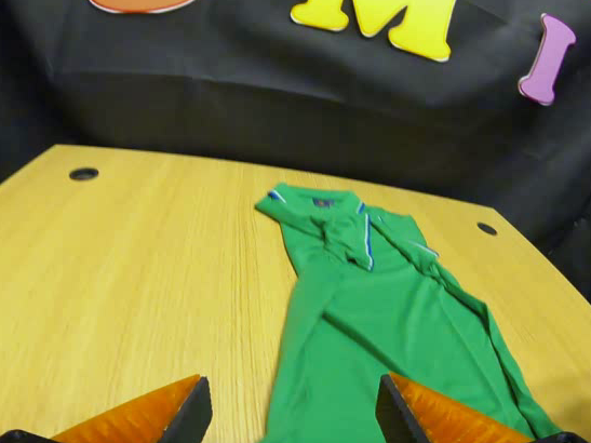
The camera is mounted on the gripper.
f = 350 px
Please identify which of the wooden table at (67, 304) and point (468, 128) is nearest the camera.
The wooden table at (67, 304)
Depth of the green polo shirt at (370, 336) from the viewer?
Around 31.8 cm
quick q: point (45, 296) farther from cam than point (162, 379)? Write 1 for yes and 0 for no.
1
Relative to point (38, 351), how far back does point (121, 287) sit?
Around 10.1 cm
How far does point (177, 294) lie from the point of view of this shot?
Around 32.4 cm
Tell me if point (186, 321) is nearer to the camera than 13 cm. Write 1 for yes and 0 for no.
0
Any idea how far the wooden table at (67, 304) is from the green polo shirt at (370, 336)?
Around 29.9 cm
Not the pixel distance, the real one: how far is point (45, 296) from point (468, 128)?
Around 82.7 cm
